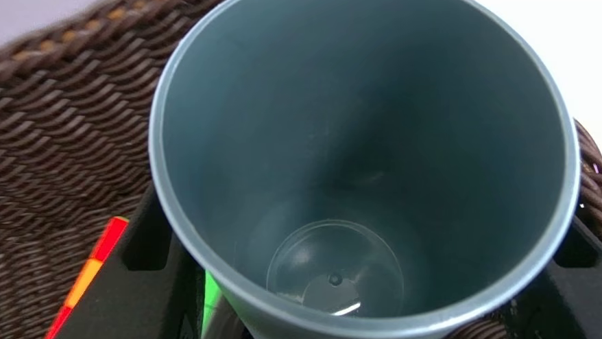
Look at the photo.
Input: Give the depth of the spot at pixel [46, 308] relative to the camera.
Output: 0.229 m
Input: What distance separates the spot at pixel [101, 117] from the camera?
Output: 0.211 m
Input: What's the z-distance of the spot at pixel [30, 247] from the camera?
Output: 0.245 m
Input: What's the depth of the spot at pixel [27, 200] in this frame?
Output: 0.230 m
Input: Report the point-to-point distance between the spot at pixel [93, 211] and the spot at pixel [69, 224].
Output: 0.015 m
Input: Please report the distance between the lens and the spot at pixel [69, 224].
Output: 0.249 m
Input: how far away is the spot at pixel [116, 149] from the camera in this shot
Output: 0.229 m
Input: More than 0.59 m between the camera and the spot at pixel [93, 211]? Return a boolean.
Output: false
